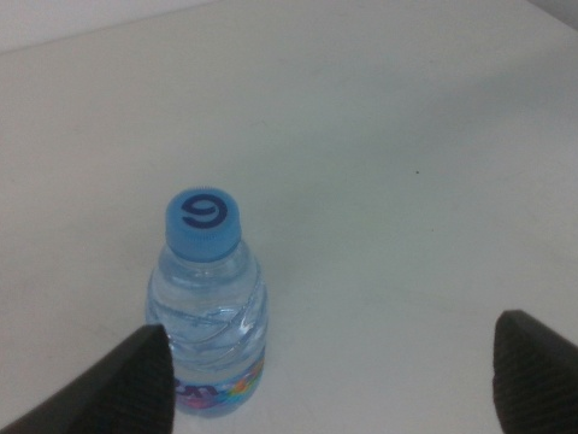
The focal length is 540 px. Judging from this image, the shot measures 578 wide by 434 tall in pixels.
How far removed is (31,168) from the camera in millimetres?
485

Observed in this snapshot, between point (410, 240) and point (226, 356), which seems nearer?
point (226, 356)

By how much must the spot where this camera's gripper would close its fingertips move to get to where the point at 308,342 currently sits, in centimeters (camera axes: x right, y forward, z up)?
(0.3, 26.4, -5.7)

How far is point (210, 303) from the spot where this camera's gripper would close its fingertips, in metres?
0.17

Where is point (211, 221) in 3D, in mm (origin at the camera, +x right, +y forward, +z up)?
(-34, 244, -2)

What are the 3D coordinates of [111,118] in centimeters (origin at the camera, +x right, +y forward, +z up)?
(-17.0, 53.8, 9.4)

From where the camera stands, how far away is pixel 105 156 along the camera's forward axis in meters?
0.50

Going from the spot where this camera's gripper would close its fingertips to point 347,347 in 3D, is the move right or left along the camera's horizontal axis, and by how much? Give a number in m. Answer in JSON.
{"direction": "right", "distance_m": 0.030}

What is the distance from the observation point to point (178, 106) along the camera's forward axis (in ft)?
1.83

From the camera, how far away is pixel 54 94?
559mm

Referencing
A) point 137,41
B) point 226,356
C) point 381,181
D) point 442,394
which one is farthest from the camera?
point 137,41

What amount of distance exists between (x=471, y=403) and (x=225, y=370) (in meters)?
0.17

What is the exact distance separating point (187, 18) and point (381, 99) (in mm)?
268

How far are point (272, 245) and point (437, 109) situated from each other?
0.25m

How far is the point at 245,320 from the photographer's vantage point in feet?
0.99

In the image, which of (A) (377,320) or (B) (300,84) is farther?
(B) (300,84)

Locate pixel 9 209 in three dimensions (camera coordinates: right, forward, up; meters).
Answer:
(-0.222, 0.451, 0.006)

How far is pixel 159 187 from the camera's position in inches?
18.81

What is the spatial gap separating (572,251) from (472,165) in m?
0.12

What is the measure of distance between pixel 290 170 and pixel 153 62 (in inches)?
8.81

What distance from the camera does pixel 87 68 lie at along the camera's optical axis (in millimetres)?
593

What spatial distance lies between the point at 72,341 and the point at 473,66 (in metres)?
0.51

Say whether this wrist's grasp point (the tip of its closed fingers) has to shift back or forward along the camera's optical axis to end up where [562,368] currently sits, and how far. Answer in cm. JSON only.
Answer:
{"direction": "back", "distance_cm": 3.1}

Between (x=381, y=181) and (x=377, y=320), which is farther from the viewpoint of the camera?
(x=381, y=181)

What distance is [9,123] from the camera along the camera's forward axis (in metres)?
0.52

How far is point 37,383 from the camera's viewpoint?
1.161ft

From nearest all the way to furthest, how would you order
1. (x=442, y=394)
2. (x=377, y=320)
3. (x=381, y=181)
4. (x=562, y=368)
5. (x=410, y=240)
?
(x=562, y=368) → (x=442, y=394) → (x=377, y=320) → (x=410, y=240) → (x=381, y=181)
